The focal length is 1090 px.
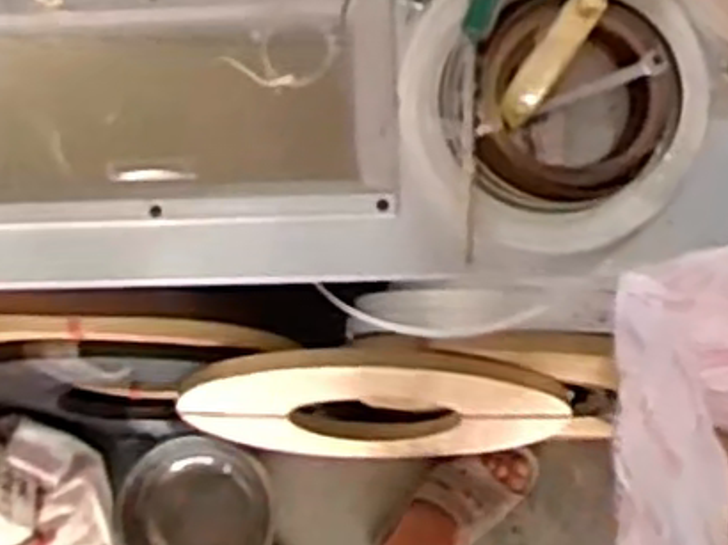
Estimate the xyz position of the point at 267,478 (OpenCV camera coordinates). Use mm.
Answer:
(-127, 270, 1432)

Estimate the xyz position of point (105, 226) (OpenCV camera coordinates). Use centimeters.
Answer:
(-20.6, -3.7, 87.5)

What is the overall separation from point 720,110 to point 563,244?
0.495ft

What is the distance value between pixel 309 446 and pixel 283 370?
0.17 m

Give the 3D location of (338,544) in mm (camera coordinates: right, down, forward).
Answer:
(-34, 357, 1432)

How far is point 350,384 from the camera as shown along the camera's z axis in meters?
1.21

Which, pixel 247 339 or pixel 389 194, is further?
pixel 247 339

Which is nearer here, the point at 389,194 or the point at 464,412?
the point at 389,194

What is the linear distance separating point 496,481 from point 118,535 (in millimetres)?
496

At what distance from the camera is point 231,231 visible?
2.844 ft

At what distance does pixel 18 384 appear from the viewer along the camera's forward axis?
117.8 cm

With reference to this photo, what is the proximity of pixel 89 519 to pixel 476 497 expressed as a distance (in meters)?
0.49

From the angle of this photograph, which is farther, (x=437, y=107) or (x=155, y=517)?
(x=155, y=517)

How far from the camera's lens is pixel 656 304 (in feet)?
2.72

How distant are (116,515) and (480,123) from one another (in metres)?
0.84

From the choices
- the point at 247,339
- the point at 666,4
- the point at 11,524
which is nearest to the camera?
the point at 666,4

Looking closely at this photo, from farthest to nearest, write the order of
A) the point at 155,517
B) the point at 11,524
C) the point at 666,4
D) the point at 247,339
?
the point at 155,517 > the point at 11,524 > the point at 247,339 > the point at 666,4

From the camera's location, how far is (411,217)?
2.783ft

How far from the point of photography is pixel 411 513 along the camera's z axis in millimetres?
1404

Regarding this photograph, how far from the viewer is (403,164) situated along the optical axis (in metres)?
0.85

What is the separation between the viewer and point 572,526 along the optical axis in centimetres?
144.6

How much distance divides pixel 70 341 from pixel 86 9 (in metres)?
0.35

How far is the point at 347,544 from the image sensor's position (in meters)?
1.43
